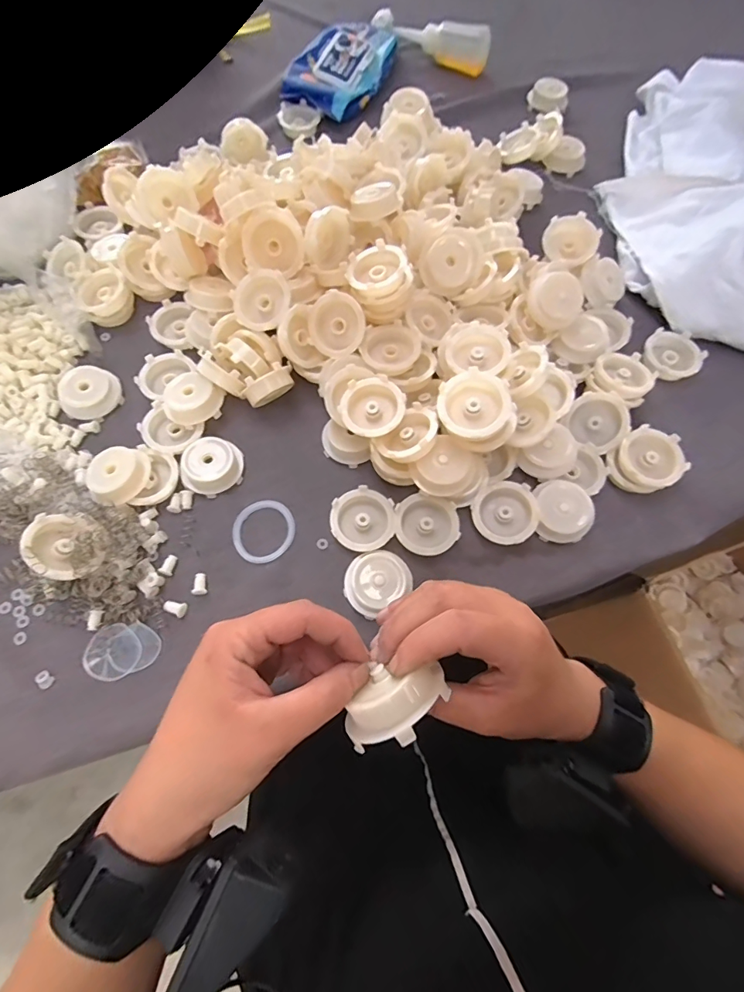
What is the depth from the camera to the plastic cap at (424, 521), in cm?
37.5
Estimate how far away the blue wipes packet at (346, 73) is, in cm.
61.4
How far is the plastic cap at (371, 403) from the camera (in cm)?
37.6
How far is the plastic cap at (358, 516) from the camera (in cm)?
37.7
